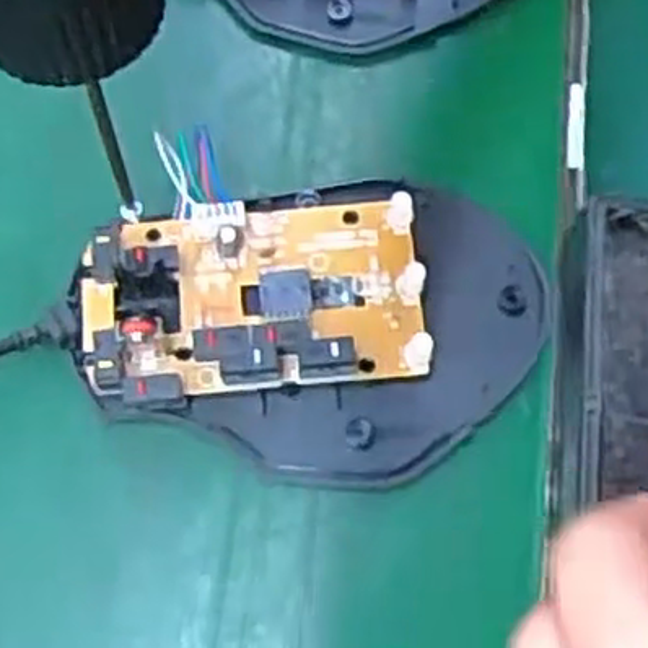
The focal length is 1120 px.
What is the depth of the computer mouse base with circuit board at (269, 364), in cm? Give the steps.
Edges: (67, 334), (546, 334)
Actual span ≈ 11.3 cm
Apparent span = 546 − 67 = 479 px
Depth = focal length × actual span ÷ apparent span = 1120 × 11.3 ÷ 479 = 26.4 cm
